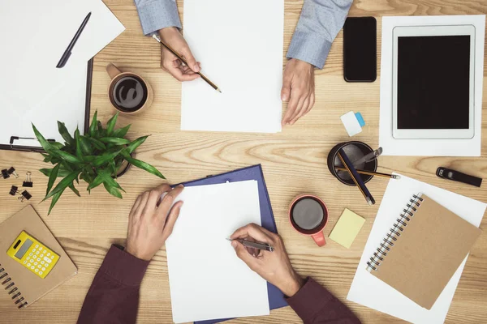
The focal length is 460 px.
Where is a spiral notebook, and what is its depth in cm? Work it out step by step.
Location: (423, 250)
Endpoints: (394, 287), (450, 211)
Size in the image = √((450 − 394)² + (287 − 211)²) = 94 px
Real size ≈ 20.2 cm
Distance = focal length × real size ÷ size in the image = 460 × 20.2 ÷ 94 = 98.9 cm
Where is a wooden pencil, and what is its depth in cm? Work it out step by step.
Location: (185, 62)
Endpoints: (152, 35), (221, 92)
Size in the image = √((221 − 152)² + (92 − 35)²) = 89 px
Real size ≈ 18.7 cm
Distance = focal length × real size ÷ size in the image = 460 × 18.7 ÷ 89 = 96.7 cm
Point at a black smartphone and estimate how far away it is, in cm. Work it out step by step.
Location: (359, 49)
Endpoints: (359, 81), (360, 17)
Size in the image = √((360 − 359)² + (81 − 17)²) = 64 px
Real size ≈ 13.7 cm
Distance = focal length × real size ÷ size in the image = 460 × 13.7 ÷ 64 = 98.5 cm
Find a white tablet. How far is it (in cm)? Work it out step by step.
Location: (433, 82)
Endpoints: (431, 138), (435, 26)
Size in the image = √((435 − 431)² + (138 − 26)²) = 112 px
Real size ≈ 23.5 cm
Distance = focal length × real size ÷ size in the image = 460 × 23.5 ÷ 112 = 96.5 cm
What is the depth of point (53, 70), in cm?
99.1
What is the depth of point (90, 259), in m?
1.004
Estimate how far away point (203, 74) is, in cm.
98.2
